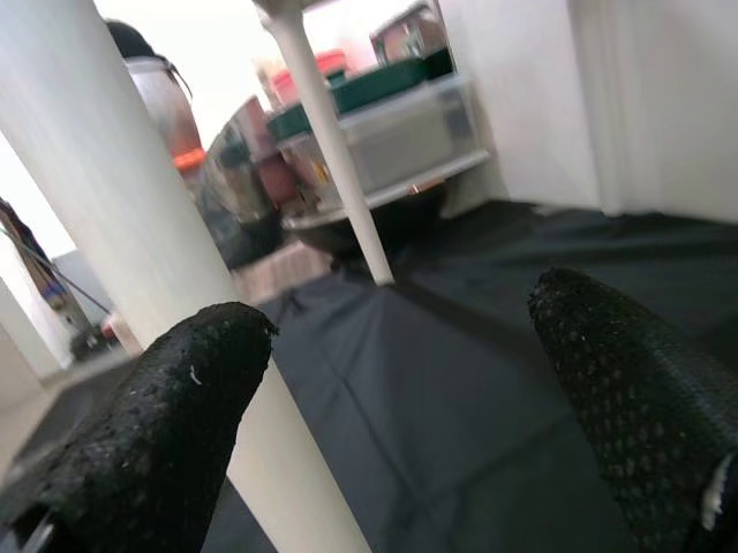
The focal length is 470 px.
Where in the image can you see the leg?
[114,229]

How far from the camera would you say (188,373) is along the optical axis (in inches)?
2.81

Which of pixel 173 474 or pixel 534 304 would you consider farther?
pixel 534 304

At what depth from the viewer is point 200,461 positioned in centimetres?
6.8

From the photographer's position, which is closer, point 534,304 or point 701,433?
point 701,433

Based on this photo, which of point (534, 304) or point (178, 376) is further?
point (534, 304)

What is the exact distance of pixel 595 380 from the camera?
0.076m

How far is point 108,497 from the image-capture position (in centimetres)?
5.5

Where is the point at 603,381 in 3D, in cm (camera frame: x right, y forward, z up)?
(3.7, 7.4, -1.7)

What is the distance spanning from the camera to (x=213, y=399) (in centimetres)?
7.4

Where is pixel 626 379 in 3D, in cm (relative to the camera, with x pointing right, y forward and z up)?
(3.8, 7.0, -1.6)

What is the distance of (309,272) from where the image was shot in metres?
1.109

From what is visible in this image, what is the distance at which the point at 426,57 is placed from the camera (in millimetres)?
843

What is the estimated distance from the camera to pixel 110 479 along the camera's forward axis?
0.181 feet

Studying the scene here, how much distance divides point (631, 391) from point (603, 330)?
0.45 inches

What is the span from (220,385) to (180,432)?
0.013 m

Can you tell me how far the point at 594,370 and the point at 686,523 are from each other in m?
0.024
